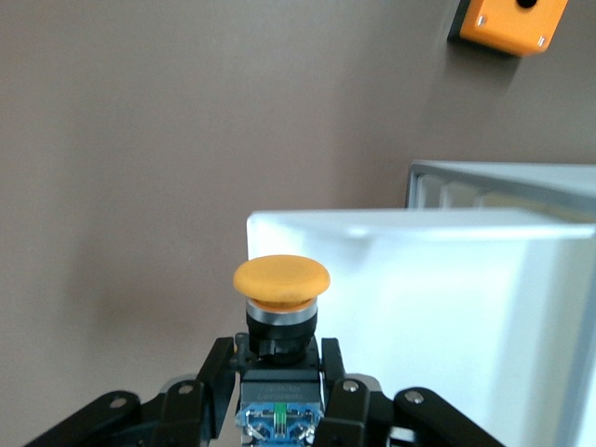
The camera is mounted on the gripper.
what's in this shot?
A black gripper holds a yellow mushroom-head push button over a plain grey-brown surface, with white open bins at the right and part of an orange box with a dark hole at the top right.
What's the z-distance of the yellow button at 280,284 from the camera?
0.142 meters
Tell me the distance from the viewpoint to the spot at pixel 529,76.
0.411 meters
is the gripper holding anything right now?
Yes, its black fingers are gripping a push button with a yellow mushroom-shaped cap.
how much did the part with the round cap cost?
can't tell from the photo
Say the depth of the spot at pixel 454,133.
0.426 meters
